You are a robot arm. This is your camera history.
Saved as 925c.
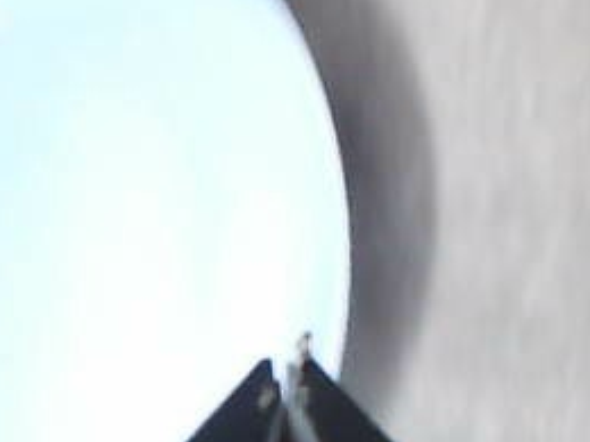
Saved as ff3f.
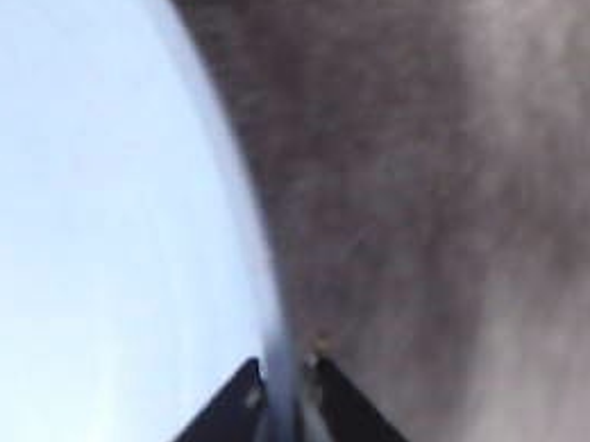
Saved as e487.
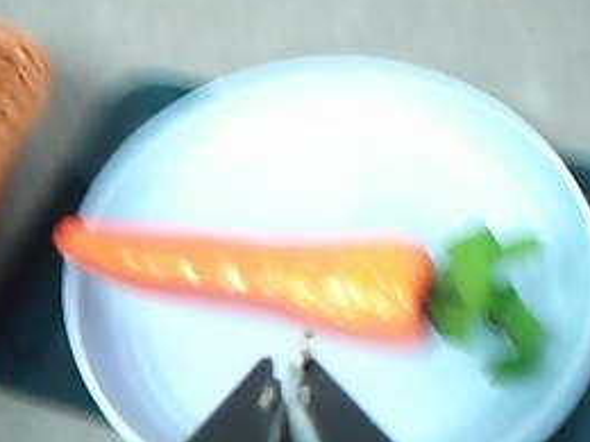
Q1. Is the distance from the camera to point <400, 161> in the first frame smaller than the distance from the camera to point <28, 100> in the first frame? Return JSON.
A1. {"value": true}

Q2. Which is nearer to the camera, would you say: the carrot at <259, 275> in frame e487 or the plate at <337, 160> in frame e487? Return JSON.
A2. {"value": "carrot"}

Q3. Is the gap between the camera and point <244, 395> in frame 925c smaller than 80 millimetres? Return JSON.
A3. {"value": false}

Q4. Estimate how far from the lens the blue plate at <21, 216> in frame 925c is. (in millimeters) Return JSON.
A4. {"value_mm": 274}

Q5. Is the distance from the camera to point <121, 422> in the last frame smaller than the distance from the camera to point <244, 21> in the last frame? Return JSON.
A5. {"value": true}

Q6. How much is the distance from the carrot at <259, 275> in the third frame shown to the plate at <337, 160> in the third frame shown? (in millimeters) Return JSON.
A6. {"value_mm": 92}

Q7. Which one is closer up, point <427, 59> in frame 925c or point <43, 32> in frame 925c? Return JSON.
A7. {"value": "point <427, 59> in frame 925c"}

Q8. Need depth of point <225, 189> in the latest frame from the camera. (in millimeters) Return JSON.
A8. {"value_mm": 435}

